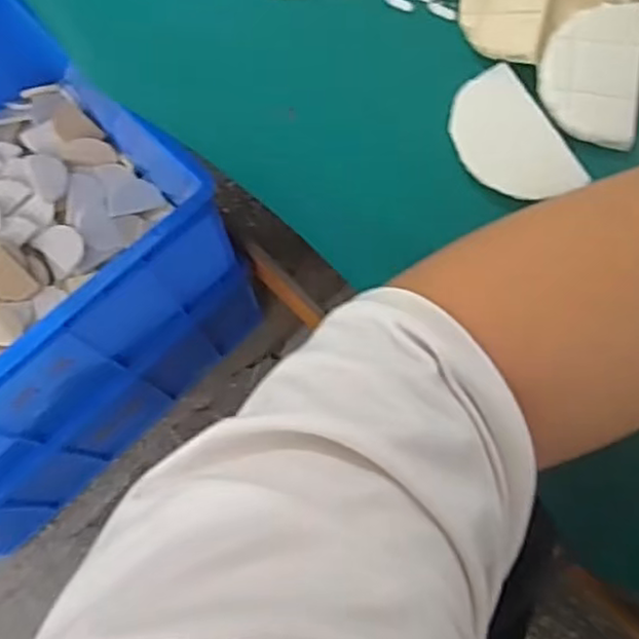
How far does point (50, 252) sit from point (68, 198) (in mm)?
69

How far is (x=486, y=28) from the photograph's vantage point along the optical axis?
1.037 feet

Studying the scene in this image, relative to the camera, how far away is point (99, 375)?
31.99 inches

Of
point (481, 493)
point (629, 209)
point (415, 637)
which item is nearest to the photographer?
point (415, 637)

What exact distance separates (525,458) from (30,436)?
2.309 feet

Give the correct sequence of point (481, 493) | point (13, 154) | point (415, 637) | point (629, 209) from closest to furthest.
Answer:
point (415, 637), point (481, 493), point (629, 209), point (13, 154)

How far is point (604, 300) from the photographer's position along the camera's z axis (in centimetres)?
23.7

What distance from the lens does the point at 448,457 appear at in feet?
0.670

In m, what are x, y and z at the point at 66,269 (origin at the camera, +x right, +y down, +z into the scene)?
(-0.297, -0.062, 0.801)

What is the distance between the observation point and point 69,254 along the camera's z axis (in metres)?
0.802

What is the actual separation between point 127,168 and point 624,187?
0.728 m

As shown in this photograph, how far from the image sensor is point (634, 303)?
23.6 cm

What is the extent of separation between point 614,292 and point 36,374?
2.003 feet

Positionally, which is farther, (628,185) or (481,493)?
(628,185)

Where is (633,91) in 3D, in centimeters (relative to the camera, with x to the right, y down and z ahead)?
(14.0, -10.3, 30.0)

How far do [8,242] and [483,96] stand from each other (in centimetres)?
66.7

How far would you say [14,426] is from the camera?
76.8cm

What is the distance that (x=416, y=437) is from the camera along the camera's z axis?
20.2cm

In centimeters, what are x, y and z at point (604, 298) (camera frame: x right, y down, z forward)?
(9.8, -0.8, 23.7)

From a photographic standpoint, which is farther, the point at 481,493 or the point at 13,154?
the point at 13,154

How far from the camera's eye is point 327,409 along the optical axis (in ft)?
0.667

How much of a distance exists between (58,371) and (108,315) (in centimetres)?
9.3
